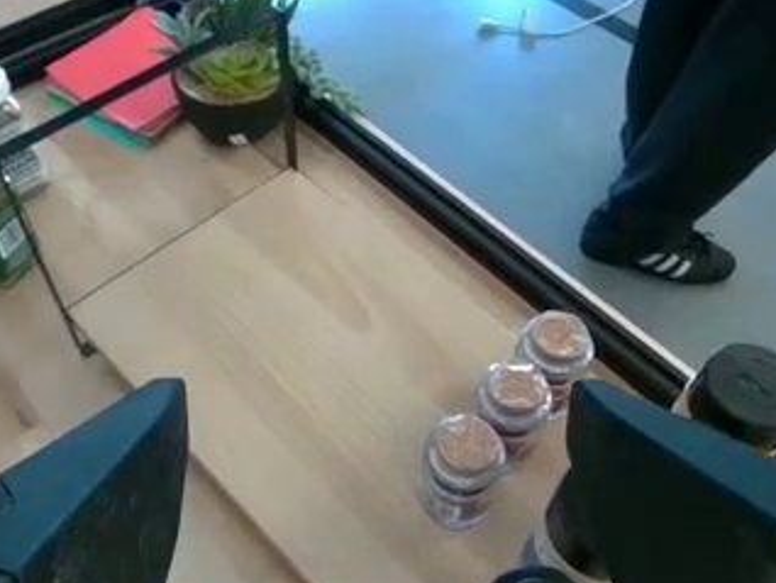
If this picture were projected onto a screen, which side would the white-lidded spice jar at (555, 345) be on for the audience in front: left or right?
Right.

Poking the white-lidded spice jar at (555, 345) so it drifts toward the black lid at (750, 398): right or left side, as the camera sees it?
Left.

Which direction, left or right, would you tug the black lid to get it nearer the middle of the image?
Left.

